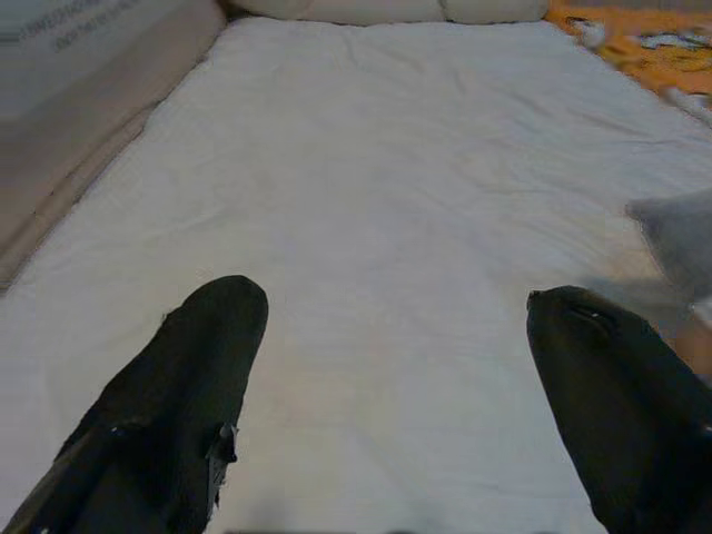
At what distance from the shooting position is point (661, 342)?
72mm

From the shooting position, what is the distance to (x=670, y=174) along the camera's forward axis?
20.71 inches

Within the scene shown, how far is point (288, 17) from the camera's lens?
0.912 m

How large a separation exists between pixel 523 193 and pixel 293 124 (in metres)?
0.293

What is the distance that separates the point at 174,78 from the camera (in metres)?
0.657

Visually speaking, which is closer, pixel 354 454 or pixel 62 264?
pixel 354 454

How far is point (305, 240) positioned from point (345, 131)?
0.222 meters

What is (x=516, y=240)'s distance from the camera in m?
0.416

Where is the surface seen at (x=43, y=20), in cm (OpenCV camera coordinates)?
(-30.5, -23.9, 43.2)

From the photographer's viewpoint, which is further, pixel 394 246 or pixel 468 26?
pixel 468 26

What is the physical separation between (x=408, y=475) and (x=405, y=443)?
19 mm

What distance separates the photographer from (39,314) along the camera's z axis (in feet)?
1.074

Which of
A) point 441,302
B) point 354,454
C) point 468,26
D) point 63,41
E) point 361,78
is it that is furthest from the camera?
point 468,26

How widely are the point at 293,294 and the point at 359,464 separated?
0.463ft

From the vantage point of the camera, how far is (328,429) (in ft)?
0.885

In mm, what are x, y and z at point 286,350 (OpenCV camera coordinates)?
(-52, 55, 310)

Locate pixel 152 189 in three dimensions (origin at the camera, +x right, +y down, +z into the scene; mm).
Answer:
(-209, -80, 452)

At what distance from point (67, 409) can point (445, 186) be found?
379 millimetres

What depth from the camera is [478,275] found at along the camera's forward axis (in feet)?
1.238

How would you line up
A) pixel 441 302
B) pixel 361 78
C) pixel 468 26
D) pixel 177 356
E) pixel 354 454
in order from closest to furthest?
pixel 177 356 < pixel 354 454 < pixel 441 302 < pixel 361 78 < pixel 468 26

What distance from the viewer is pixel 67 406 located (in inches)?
10.78

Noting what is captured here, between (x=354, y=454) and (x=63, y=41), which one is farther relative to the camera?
(x=63, y=41)

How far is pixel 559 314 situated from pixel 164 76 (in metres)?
0.689
